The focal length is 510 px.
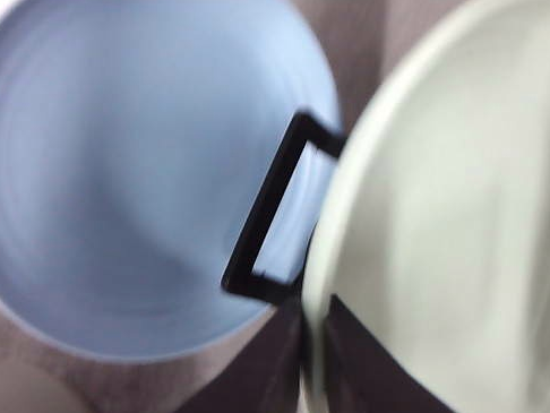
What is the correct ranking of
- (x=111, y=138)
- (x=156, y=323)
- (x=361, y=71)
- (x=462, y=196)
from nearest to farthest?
(x=462, y=196)
(x=111, y=138)
(x=156, y=323)
(x=361, y=71)

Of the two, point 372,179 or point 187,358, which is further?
point 187,358

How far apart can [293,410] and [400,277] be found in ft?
0.181

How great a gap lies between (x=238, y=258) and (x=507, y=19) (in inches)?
6.81

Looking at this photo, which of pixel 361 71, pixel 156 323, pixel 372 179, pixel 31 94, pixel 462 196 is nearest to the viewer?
pixel 372 179

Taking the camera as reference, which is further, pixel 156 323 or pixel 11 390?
pixel 11 390

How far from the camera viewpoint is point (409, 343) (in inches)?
6.18

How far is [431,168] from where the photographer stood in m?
0.149

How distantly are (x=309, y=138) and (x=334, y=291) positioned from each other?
161 mm

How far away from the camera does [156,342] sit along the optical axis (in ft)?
0.909

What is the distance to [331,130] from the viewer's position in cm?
29.9

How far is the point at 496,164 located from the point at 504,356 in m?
0.069

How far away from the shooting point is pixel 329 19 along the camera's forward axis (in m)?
0.363

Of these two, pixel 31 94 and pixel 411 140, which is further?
pixel 31 94

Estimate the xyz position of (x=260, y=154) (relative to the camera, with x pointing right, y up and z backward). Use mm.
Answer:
(-8, 30, -298)

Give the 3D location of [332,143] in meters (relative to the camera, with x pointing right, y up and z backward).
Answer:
(0.033, 0.037, -0.297)

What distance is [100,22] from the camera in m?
0.239

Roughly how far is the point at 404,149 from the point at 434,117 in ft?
0.044

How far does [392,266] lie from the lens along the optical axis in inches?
5.85

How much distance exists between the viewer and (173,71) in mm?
264

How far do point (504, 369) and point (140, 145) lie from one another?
0.636 ft

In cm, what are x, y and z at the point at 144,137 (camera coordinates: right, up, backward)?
(-6.6, 3.5, -26.5)

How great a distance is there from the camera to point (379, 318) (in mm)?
148
